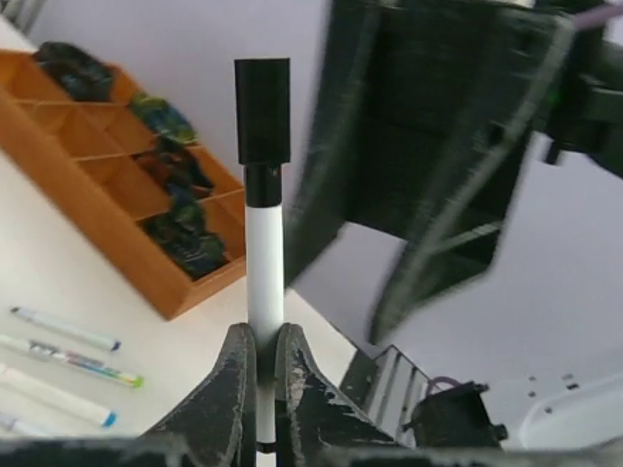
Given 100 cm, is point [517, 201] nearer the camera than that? Yes.
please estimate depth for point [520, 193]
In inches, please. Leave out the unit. 27.6
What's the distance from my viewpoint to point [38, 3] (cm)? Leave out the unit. 79.7
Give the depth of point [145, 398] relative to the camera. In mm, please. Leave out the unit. 424
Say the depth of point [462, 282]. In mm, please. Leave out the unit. 230
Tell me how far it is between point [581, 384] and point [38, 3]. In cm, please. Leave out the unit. 84.1
